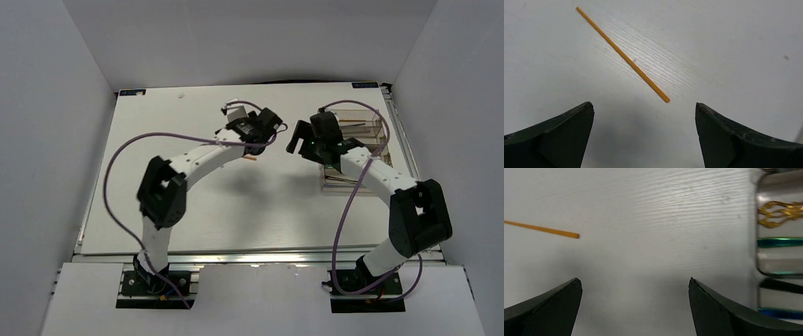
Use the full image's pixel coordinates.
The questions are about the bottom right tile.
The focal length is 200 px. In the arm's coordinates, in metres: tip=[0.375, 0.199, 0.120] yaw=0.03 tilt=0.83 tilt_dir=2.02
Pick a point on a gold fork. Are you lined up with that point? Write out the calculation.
Gold fork: pixel (780, 213)
Going straight down, the gripper lands at: (674, 263)
Error right in the picture ≈ 0.108 m
Error up in the picture ≈ 0.058 m
Picture right, in the arm's axes = (cos(yaw), sin(yaw)) = (cos(0.03), sin(0.03)) = (1.000, 0.030)
Picture up, in the arm's axes = (-sin(yaw), cos(yaw)) = (-0.030, 1.000)
Move = error right × picture right + error up × picture up = 0.108 × (1.000, 0.030) + 0.058 × (-0.030, 1.000) = (0.106, 0.061) m
New position = tip + move = (0.375, 0.199) + (0.106, 0.061) = (0.481, 0.260) m
Distance to move = √(0.106² + 0.061²) = 0.122 m
Lined up (within 0.02 m)? 0.122 ≥ 0.02, so no
